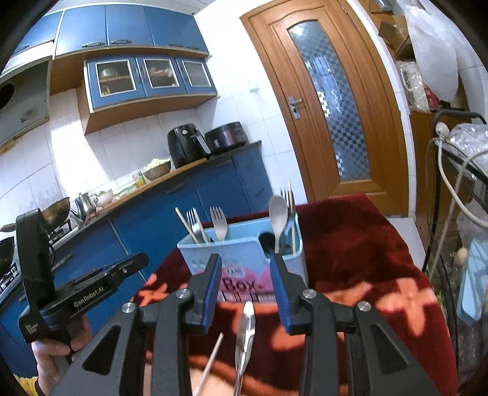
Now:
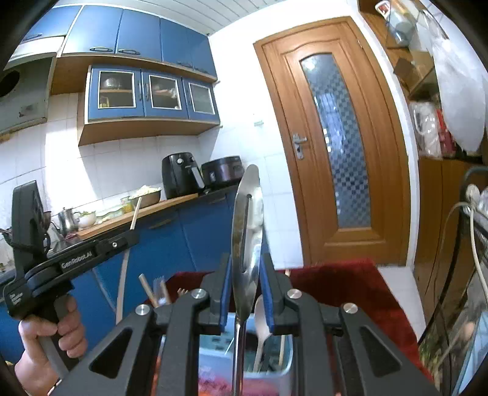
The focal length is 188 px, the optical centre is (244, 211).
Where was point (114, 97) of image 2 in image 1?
[114, 84]
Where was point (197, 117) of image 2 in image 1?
[195, 90]
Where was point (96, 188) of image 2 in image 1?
[108, 170]
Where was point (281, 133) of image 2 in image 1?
[276, 97]
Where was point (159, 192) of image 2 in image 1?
[169, 163]
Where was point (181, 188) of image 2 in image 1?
[189, 156]
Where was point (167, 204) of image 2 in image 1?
[178, 171]
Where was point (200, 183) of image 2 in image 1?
[206, 149]
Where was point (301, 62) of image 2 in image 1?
[289, 30]
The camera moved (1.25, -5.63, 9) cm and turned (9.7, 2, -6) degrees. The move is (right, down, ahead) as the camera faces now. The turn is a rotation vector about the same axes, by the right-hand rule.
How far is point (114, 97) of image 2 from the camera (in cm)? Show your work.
Match in image 1: (114, 84)
Lens distortion: too large to triangulate
Depth by eye ≈ 70.5 cm
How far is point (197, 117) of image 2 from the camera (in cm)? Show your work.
Match in image 1: (195, 90)
Lens distortion: too large to triangulate
Depth by eye ≈ 123.0 cm
